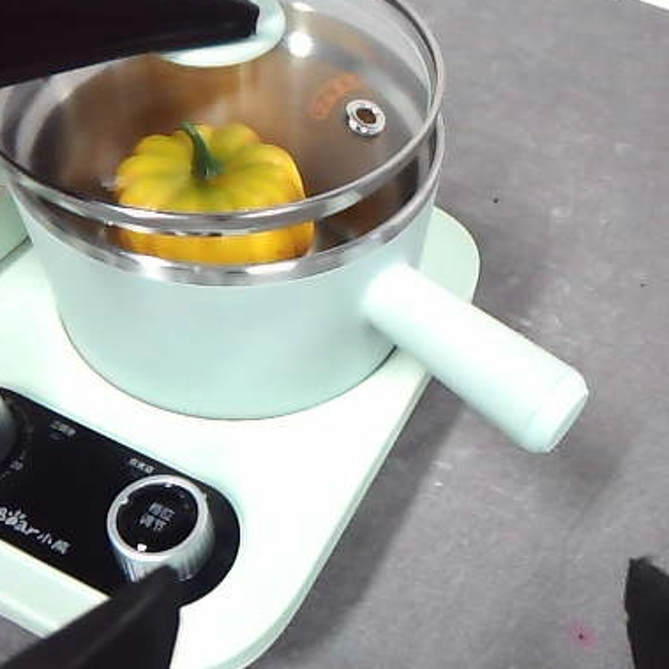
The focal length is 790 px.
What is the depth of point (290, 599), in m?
0.276
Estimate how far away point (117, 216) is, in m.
0.240
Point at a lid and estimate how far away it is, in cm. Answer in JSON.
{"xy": [345, 92], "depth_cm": 32.4}
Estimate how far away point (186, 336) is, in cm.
27.4
